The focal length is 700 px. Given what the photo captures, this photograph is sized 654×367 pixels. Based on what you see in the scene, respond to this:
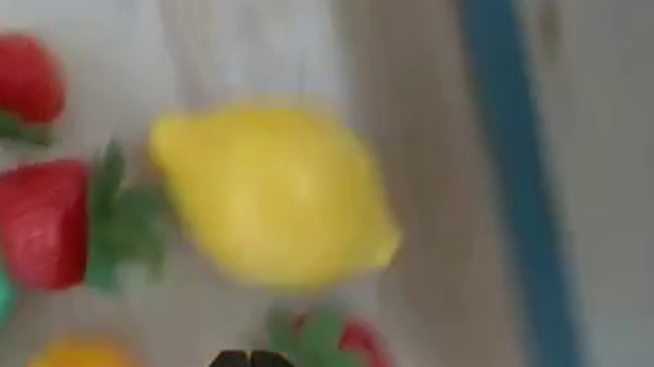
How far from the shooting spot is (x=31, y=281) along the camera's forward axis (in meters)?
0.15

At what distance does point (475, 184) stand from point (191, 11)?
0.09m

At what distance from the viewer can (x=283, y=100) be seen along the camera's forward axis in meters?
0.19

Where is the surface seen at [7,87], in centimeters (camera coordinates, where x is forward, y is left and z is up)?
(15.4, 7.3, 2.3)

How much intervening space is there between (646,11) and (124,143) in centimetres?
14.8

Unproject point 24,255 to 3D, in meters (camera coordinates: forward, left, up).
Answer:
(0.147, 0.067, -0.016)

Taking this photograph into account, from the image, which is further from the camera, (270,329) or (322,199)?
(270,329)

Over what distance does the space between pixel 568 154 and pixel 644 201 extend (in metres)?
0.03

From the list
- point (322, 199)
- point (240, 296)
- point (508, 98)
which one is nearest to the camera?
point (322, 199)

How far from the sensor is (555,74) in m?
0.21

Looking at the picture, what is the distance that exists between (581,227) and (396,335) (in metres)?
0.06

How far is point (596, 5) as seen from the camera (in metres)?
0.22

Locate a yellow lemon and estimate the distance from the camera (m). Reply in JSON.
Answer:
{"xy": [275, 193], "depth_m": 0.157}

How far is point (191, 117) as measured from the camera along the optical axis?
0.17 m

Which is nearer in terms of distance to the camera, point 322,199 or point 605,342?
point 322,199

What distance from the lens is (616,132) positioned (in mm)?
218

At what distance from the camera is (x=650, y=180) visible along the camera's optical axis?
0.22 metres

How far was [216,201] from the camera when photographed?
6.22 inches
